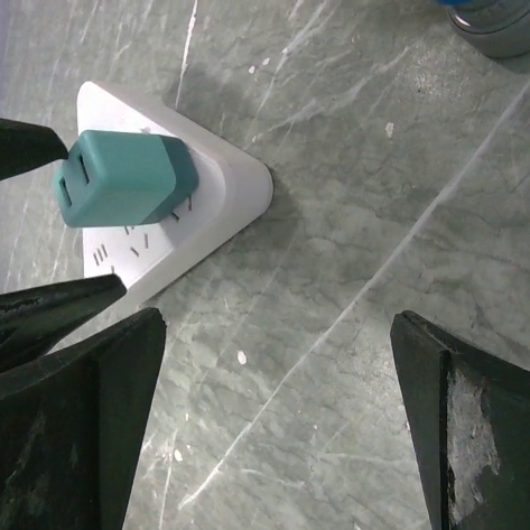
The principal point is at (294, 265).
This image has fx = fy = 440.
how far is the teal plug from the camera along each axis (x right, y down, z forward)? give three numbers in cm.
-6.5, -3.2, 16.3
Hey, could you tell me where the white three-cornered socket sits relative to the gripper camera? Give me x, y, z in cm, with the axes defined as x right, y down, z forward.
-7.4, -0.6, 22.6
